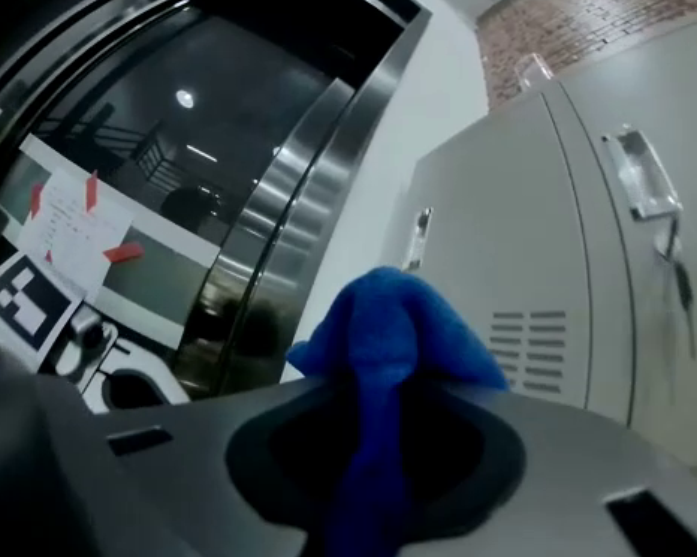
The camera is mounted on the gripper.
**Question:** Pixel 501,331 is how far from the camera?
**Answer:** 6.8 inches or so.

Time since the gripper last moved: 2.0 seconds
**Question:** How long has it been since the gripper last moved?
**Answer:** It has been 2.0 seconds since the gripper last moved.

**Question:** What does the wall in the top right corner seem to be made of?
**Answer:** Brick

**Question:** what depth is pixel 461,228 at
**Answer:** It's 10.4 inches away.

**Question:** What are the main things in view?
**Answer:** Blue cloth, gripper, grey lockers, keys, glass door, taped note, black and white marker

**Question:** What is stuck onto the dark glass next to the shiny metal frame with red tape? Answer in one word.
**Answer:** Paper

